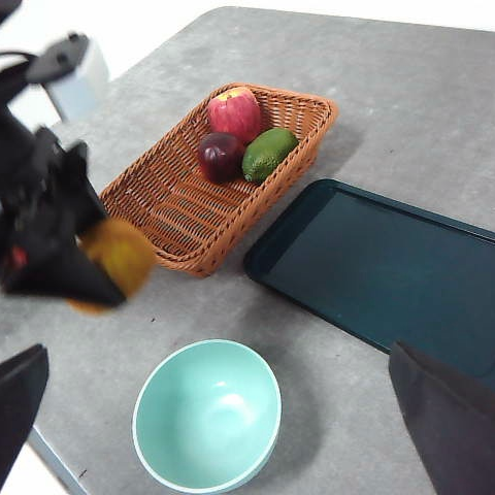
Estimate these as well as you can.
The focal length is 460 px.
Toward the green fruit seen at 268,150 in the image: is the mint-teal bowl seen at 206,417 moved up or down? Up
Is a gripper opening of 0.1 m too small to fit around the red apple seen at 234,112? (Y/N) N
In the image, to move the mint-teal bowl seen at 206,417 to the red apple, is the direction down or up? Up
